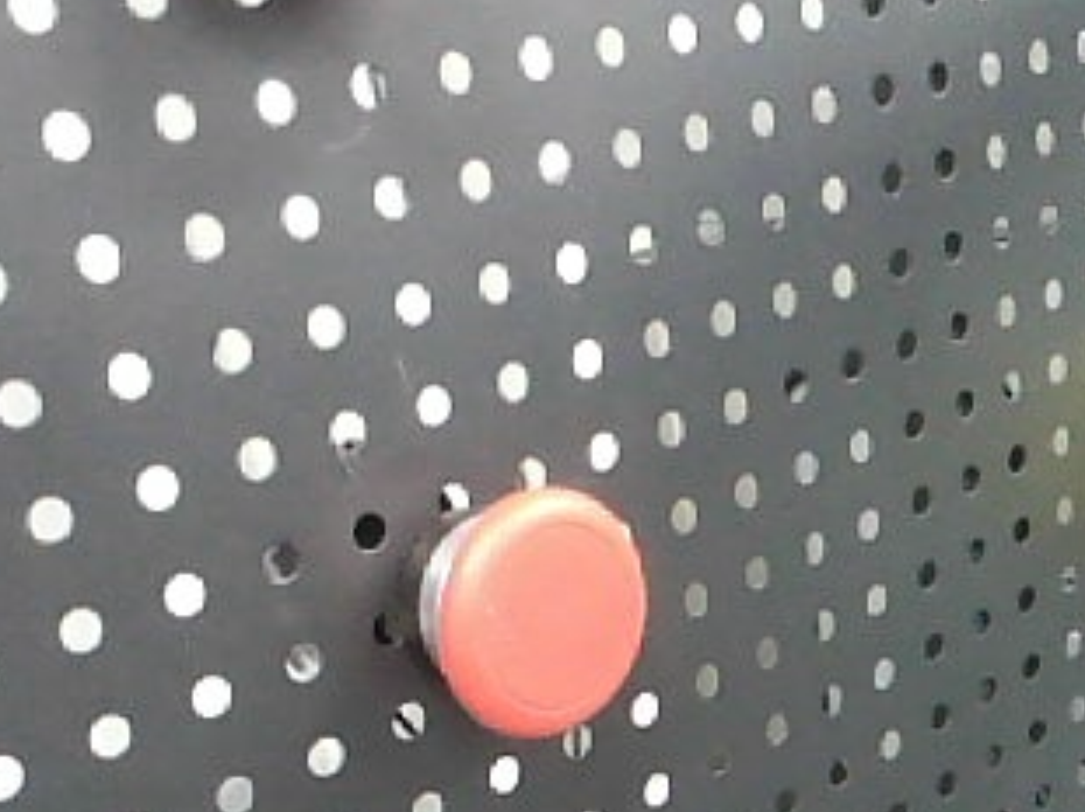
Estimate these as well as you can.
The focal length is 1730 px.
The z-distance from the camera to the smaller collared red button at column 537, row 610 is 255 mm.
To grasp the smaller collared red button at column 537, row 610, the gripper must open about 36 mm.
